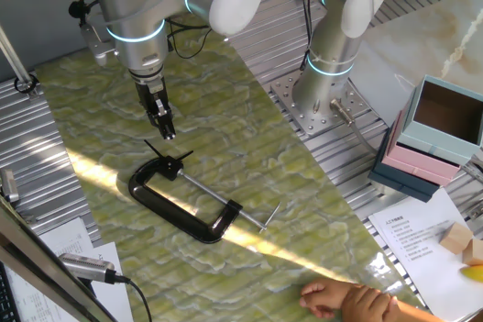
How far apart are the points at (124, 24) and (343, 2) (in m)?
0.494
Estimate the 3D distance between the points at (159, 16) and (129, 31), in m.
0.058
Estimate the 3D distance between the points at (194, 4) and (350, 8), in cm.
40.6
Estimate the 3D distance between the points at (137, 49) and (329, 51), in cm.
52.6
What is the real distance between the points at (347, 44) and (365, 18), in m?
0.077
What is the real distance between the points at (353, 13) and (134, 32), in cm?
49.6
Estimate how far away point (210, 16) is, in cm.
66.5
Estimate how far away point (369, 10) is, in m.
0.950
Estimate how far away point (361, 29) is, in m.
1.003
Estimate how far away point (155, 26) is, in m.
0.716
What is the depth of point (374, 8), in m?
0.957
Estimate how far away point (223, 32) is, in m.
0.688
